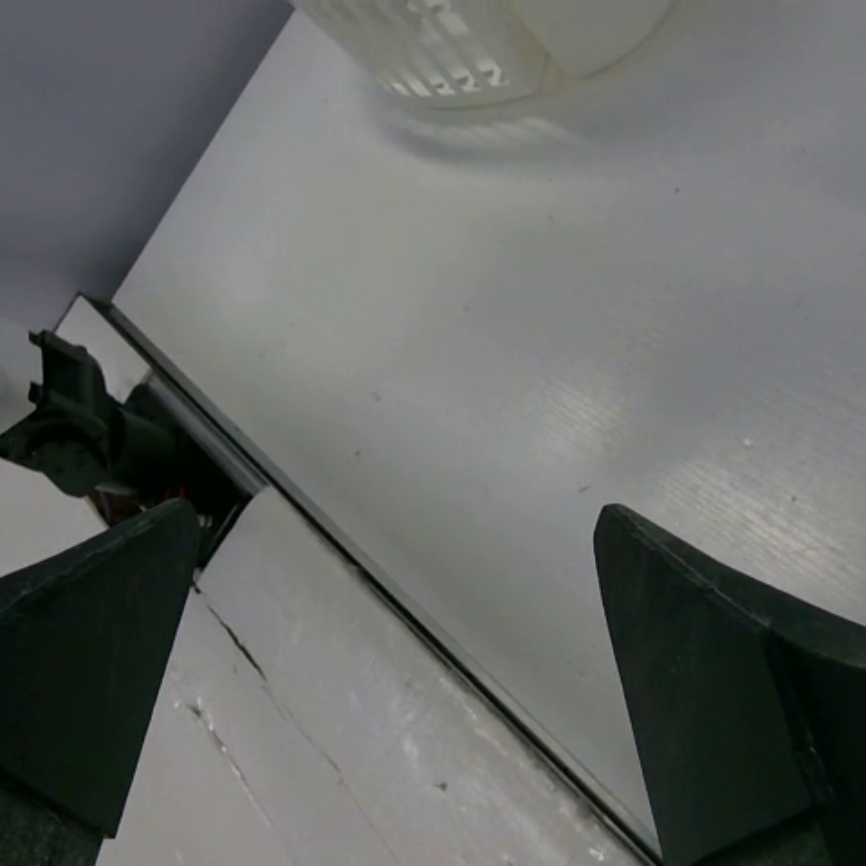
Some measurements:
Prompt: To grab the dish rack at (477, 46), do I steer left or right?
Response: Right for the dish rack at (477, 46).

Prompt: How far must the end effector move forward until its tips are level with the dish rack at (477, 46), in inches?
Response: Approximately 14.7 inches.

